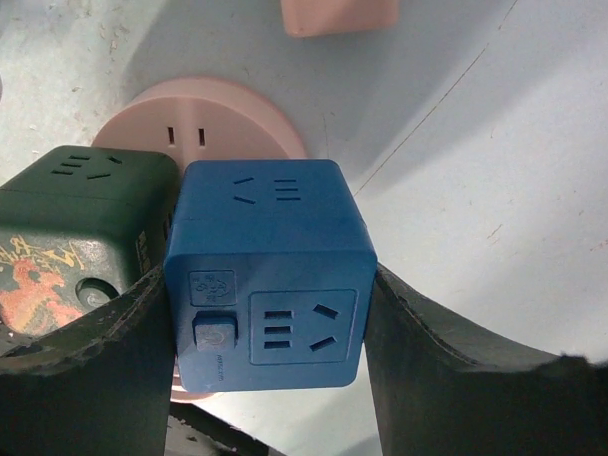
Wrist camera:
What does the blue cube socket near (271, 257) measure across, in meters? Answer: I'd put it at 0.057 meters.
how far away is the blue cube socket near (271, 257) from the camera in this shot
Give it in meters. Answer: 0.114 meters.
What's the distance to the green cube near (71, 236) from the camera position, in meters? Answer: I'd estimate 0.130 meters.
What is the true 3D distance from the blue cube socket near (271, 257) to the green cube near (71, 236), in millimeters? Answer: That's roughly 63 millimeters.
